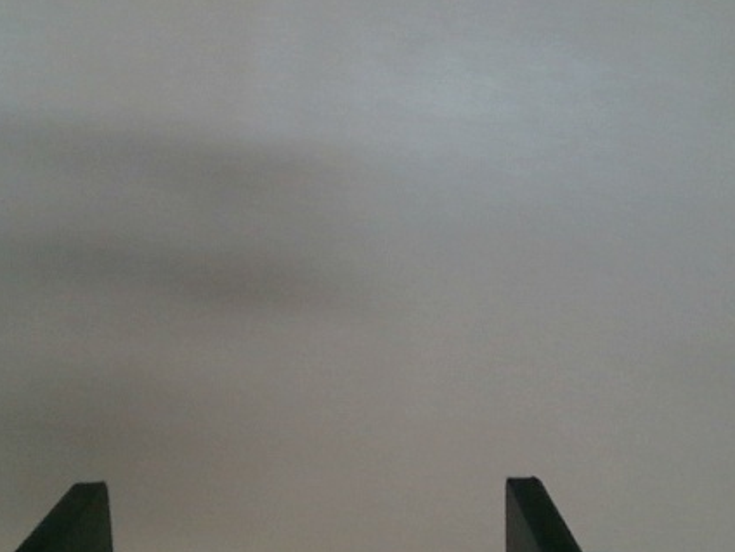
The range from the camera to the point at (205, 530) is 56.0cm.
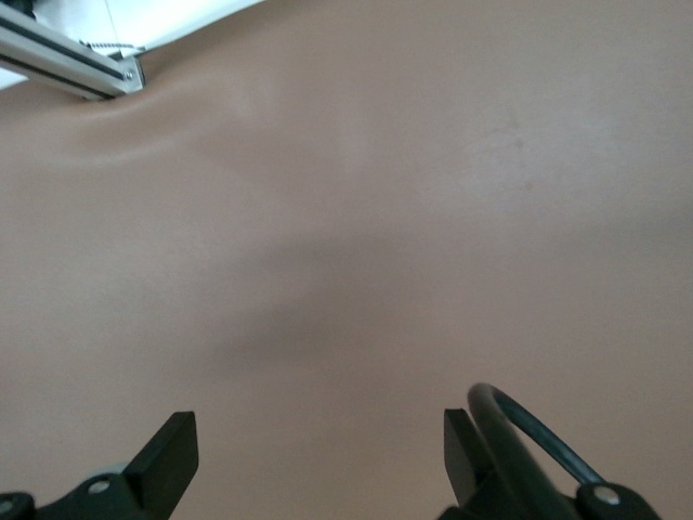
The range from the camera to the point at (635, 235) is 44.9cm.
